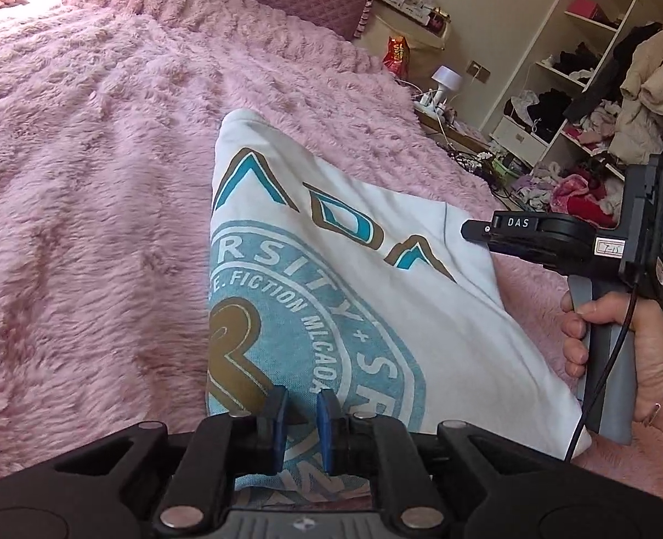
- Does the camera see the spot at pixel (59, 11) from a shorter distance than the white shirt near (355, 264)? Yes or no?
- No.
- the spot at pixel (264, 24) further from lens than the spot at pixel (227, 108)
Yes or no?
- Yes.
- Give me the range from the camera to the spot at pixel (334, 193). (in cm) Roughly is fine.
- 37 cm.
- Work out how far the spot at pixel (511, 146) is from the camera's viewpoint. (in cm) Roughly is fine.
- 239 cm.
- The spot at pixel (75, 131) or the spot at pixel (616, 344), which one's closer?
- The spot at pixel (616, 344).
